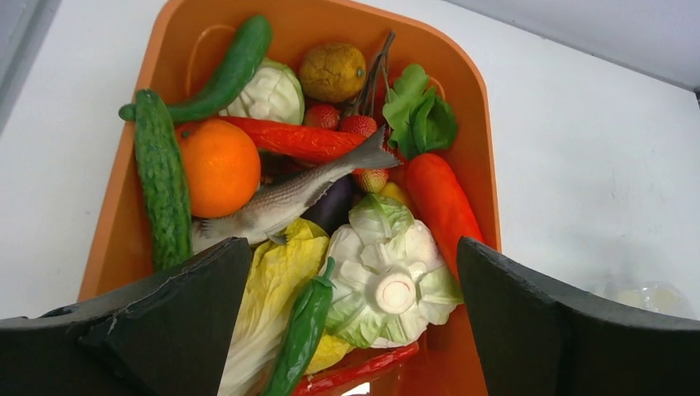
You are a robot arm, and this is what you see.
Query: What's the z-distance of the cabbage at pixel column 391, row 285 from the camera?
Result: 25.9 cm
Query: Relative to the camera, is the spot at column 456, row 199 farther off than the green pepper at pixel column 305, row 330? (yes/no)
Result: yes
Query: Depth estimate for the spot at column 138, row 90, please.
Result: 20.3 cm
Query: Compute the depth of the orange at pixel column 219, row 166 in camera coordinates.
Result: 24.7 cm
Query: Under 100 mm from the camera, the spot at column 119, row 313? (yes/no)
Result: yes
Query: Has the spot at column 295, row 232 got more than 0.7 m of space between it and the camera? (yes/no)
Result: no
